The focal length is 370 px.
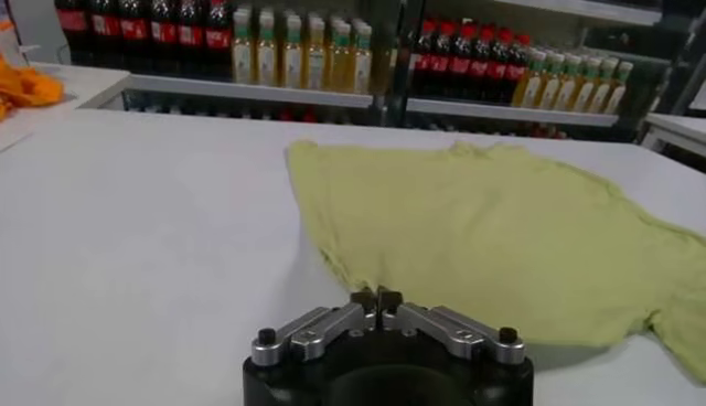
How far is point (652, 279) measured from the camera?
1.292 feet

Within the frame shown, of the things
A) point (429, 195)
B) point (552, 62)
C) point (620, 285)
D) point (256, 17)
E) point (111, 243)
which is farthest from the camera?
point (552, 62)

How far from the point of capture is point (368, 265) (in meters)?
0.348

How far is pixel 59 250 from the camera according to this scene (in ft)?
1.030

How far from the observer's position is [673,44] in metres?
1.212

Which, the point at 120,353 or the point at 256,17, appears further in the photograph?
the point at 256,17

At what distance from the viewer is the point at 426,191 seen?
49.1cm

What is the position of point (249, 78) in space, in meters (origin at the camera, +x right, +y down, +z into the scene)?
(-0.308, -0.386, 1.080)

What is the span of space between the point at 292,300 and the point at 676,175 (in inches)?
32.30

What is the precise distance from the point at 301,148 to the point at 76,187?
0.932 feet

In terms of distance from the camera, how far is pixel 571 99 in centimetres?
132.9

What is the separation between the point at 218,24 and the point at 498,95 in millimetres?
931

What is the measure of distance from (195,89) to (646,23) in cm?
150.6

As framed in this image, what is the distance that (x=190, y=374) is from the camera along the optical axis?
0.779 feet

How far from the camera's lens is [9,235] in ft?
1.053

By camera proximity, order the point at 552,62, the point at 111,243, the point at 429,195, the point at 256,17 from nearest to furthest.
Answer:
the point at 111,243 → the point at 429,195 → the point at 256,17 → the point at 552,62

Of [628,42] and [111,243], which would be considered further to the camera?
[628,42]

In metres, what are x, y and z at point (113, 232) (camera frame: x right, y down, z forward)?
(-0.230, 0.022, 0.345)

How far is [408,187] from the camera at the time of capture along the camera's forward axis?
1.625 feet

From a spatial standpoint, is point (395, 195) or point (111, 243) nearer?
point (111, 243)

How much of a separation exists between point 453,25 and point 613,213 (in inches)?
34.25

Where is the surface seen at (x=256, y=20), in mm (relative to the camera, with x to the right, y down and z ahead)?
(-281, -546, 1051)

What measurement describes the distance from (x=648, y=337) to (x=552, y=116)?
1.175 metres
